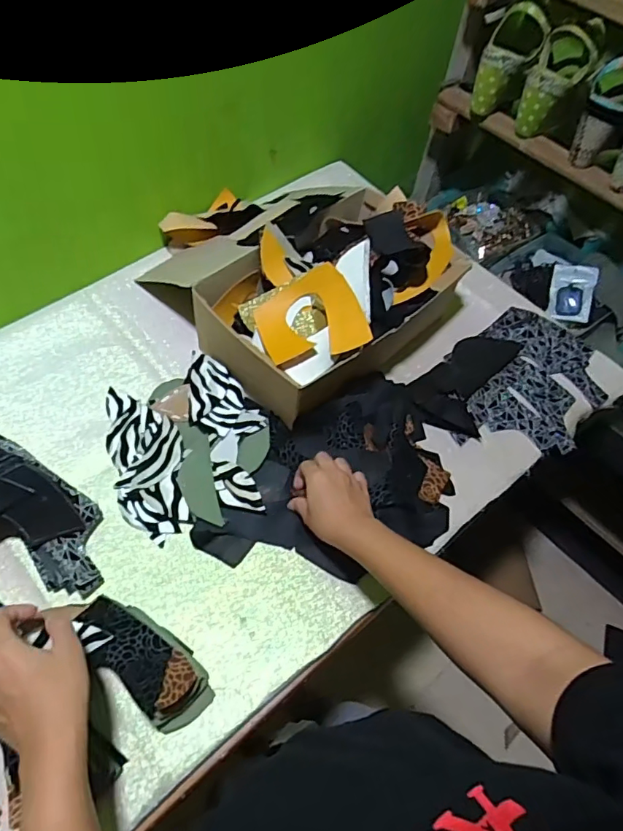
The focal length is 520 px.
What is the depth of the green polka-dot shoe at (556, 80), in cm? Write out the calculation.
Edge pixels: (582, 26), (519, 138)
Physical size across the view ≈ 19.2 cm
Size in the image = √((582 − 519)² + (138 − 26)²) = 129 px
Depth = focal length × physical size / size in the image = 520 × 19.2 / 129 = 77.4 cm
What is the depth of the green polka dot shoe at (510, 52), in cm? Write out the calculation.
Edge pixels: (535, 2), (477, 118)
Physical size across the view ≈ 19.7 cm
Size in the image = √((535 − 477)² + (118 − 2)²) = 130 px
Depth = focal length × physical size / size in the image = 520 × 19.7 / 130 = 78.8 cm
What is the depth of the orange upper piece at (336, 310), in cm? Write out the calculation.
Edge pixels: (262, 345), (356, 297)
Physical size across the view ≈ 12.6 cm
Size in the image = √((356 − 262)² + (345 − 297)²) = 106 px
Depth = focal length × physical size / size in the image = 520 × 12.6 / 106 = 61.8 cm
